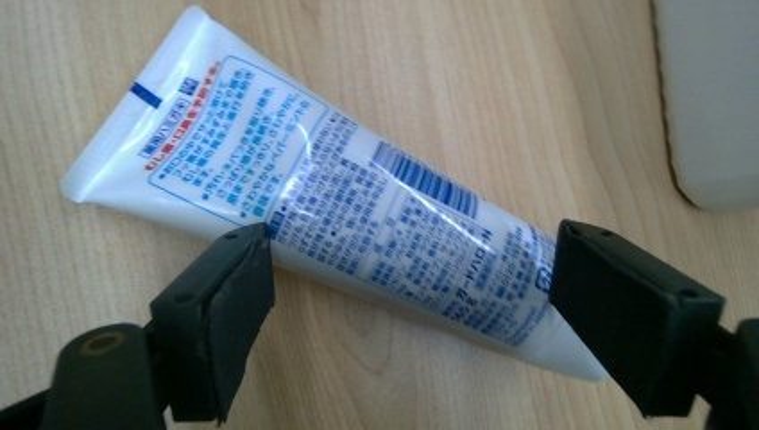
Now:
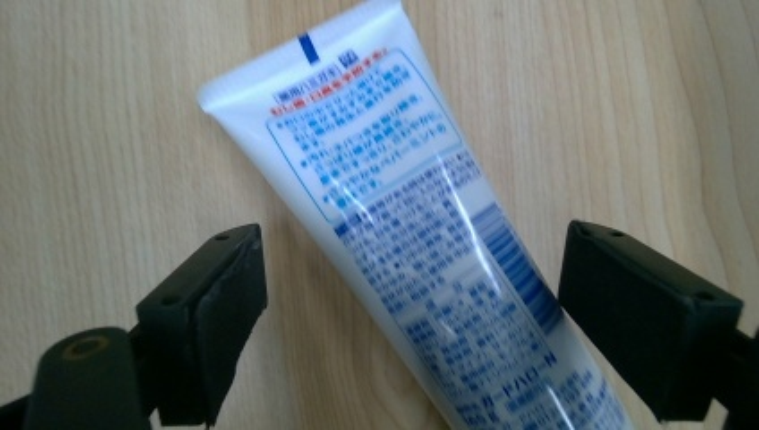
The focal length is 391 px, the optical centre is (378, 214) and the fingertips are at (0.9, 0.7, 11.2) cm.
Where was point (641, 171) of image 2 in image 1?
[540, 123]
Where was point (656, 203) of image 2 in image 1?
[554, 150]
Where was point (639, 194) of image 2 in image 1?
[541, 143]
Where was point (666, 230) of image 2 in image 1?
[565, 171]
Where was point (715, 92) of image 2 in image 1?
[585, 59]
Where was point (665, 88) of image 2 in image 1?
[549, 56]
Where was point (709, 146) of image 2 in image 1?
[587, 102]
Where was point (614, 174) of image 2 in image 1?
[520, 127]
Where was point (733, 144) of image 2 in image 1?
[603, 100]
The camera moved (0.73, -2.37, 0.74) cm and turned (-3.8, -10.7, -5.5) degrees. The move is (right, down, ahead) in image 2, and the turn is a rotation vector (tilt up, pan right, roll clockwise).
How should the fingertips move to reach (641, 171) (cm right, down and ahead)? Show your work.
Match in image 1: (540, 123)
Lens distortion: small
Without the rotation = (540, 123) rotated by (3.8, 10.7, 5.5) degrees = (649, 106)
Disparity in y = 106 − 171 = -65 px
Pixels from centre = 106 − 214 = -108 px
Depth = (focal length × move down − pixels from centre × move ahead) ÷ disparity = (391 × (-2.37) − (-108) × 0.74) ÷ (-65) = (-926.67 − (-79.92)) ÷ (-65) = -846.75 ÷ (-65) = 13.0 cm
Right of the camera = (x − centre x) × depth ÷ focal length = (641 − 378) × 13.0 ÷ 391 = 8.7 cm
Down from the camera = (y − centre y) × depth ÷ focal length = (171 − 214) × 13.0 ÷ 391 = -1.4 cm
Offset = (right, down, depth) − fingertips = (8.7, -1.4, 13.0) − (0.9, 0.7, 11.2) = (7.8, -2.1, 1.8) cm
Between the fingers? no
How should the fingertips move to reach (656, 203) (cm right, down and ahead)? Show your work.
Match in image 1: (554, 150)
Lens distortion: small
Without the rotation = (554, 150) rotated by (3.8, 10.7, 5.5) degrees = (662, 137)
Disparity in y = 137 − 203 = -66 px
Pixels from centre = 137 − 214 = -77 px
Depth = (focal length × move down − pixels from centre × move ahead) ÷ disparity = (391 × (-2.37) − (-77) × 0.74) ÷ (-66) = (-926.67 − (-56.98)) ÷ (-66) = -869.69 ÷ (-66) = 13.2 cm
Right of the camera = (x − centre x) × depth ÷ focal length = (656 − 378) × 13.2 ÷ 391 = 9.4 cm
Down from the camera = (y − centre y) × depth ÷ focal length = (203 − 214) × 13.2 ÷ 391 = -0.4 cm
Offset = (right, down, depth) − fingertips = (9.4, -0.4, 13.2) − (0.9, 0.7, 11.2) = (8.5, -1.1, 2.0) cm
Between the fingers? no
